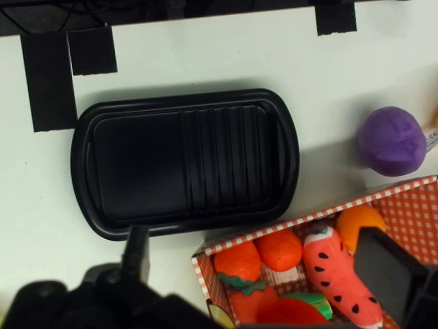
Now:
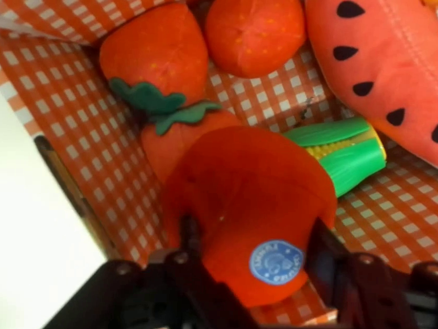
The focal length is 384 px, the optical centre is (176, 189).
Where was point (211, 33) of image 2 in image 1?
[263, 251]
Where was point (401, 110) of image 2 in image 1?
[340, 296]
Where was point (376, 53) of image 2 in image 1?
[331, 272]
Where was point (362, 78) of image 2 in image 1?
[325, 280]
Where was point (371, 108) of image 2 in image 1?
[328, 292]
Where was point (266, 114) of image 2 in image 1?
[278, 283]
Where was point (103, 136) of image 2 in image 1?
[217, 294]
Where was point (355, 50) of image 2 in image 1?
[323, 269]
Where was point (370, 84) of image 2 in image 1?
[328, 283]
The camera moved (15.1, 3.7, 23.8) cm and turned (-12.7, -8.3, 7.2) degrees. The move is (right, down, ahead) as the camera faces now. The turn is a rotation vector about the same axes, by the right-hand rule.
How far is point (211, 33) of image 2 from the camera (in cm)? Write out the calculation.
Match in image 1: (263, 251)
Lens distortion: small
Without the rotation = (263, 251) rotated by (12.7, 8.3, -7.2) degrees = (325, 151)
Parallax in y = 151 - 33 = 118 px
Pixels from centre = 151 - 189 = -38 px
Depth = (focal length * move down - pixels from centre * move ahead) / parallax = (384 * 3.7 - (-38) * 23.8) / 118 = (1420.8 - (-904.4)) / 118 = 2325.2 / 118 = 19.7 cm
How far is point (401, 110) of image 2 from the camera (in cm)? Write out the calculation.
Match in image 1: (340, 296)
Lens distortion: small
Without the rotation = (340, 296) rotated by (12.7, 8.3, -7.2) degrees = (412, 187)
Parallax in y = 187 - 110 = 77 px
Pixels from centre = 187 - 189 = -2 px
Depth = (focal length * move down - pixels from centre * move ahead) / parallax = (384 * 3.7 - (-2) * 23.8) / 77 = (1420.8 - (-47.6)) / 77 = 1468.4 / 77 = 19.1 cm
